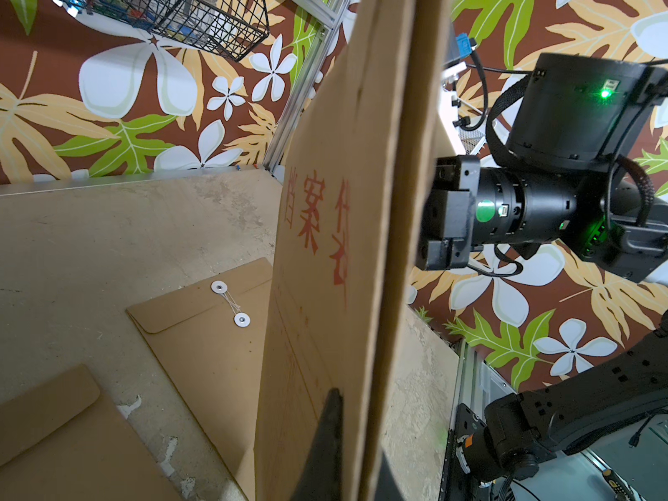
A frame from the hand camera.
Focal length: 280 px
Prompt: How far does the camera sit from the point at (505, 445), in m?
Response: 0.395 m

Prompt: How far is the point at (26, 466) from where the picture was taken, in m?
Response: 0.250 m

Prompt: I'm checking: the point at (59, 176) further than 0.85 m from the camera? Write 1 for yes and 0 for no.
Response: 0

